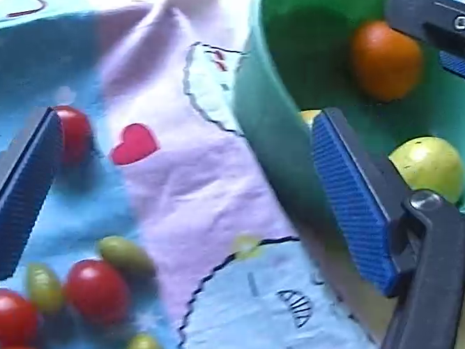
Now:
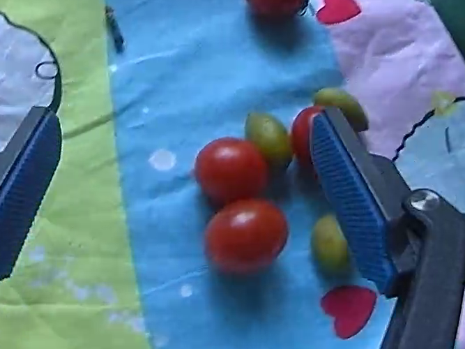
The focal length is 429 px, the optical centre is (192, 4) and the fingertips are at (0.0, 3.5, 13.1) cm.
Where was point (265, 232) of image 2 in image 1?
out of view
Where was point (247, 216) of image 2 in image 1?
out of view
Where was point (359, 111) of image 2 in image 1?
[146, 258]
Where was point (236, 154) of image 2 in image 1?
[8, 305]
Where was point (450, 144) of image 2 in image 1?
[255, 288]
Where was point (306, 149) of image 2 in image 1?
[80, 300]
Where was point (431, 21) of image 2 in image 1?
[238, 155]
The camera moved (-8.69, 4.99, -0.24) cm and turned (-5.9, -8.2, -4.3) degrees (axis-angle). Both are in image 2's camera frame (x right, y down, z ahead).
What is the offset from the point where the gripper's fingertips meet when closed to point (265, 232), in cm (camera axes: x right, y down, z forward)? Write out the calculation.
Same point in image 1: out of view, so can't triangulate
Depth ≈ 13.6 cm
Right of the camera ≈ 2.6 cm
Down from the camera ≈ 8.1 cm
Offset = (right, down, depth) - fingertips = (2.6, 8.1, 13.6) - (0.0, 3.5, 13.1) = (2.6, 4.6, 0.5) cm
Between the fingers? no
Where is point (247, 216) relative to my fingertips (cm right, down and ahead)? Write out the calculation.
Same point in image 1: out of view, so can't triangulate
Depth ≈ 14.1 cm
Right of the camera ≈ 2.0 cm
Down from the camera ≈ 7.7 cm
Offset = (right, down, depth) - fingertips = (2.0, 7.7, 14.1) - (0.0, 3.5, 13.1) = (2.0, 4.2, 1.0) cm
Between the fingers? no
